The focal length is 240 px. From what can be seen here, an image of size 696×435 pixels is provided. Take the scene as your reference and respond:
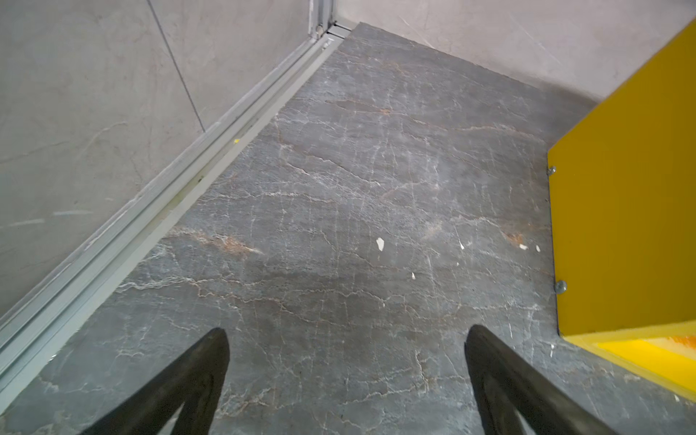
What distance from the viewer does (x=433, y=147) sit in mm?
265

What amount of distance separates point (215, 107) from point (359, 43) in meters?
0.216

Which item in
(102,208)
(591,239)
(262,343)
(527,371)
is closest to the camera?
(527,371)

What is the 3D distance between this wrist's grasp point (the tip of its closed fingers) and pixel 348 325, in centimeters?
7.6

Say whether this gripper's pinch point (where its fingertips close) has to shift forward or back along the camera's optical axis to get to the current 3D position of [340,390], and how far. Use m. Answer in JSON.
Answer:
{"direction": "forward", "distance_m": 0.053}

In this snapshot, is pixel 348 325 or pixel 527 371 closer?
pixel 527 371

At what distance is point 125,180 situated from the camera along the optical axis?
0.747 feet

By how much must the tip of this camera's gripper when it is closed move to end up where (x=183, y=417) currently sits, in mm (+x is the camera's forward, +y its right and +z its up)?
(-16, -52, -13)

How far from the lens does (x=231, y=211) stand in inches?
7.74

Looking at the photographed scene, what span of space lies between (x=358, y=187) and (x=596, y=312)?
18.7 centimetres

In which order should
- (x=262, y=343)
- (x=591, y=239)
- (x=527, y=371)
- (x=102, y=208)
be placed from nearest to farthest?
1. (x=527, y=371)
2. (x=262, y=343)
3. (x=591, y=239)
4. (x=102, y=208)

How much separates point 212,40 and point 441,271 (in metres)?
0.312

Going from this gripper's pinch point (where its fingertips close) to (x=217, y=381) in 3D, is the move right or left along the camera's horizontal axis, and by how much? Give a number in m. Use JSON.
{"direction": "left", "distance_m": 0.047}

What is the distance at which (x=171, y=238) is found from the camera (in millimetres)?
180

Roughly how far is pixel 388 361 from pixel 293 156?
0.177 m

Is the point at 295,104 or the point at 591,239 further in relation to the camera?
the point at 295,104

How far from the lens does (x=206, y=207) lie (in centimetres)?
19.6

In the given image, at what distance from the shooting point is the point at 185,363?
0.074m

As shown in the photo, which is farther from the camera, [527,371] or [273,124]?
[273,124]

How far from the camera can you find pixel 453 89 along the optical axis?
32.6cm

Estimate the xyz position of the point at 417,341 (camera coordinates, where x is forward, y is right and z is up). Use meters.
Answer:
(0.167, 0.048, -0.086)

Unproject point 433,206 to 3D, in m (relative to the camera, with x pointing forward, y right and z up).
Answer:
(0.225, 0.080, 0.001)

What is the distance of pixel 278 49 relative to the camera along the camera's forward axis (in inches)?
14.38

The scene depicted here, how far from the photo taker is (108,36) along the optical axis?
17.7 centimetres

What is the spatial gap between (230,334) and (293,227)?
0.080 metres

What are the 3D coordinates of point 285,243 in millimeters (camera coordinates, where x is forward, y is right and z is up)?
(190, -48, -26)

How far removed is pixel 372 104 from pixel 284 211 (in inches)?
6.57
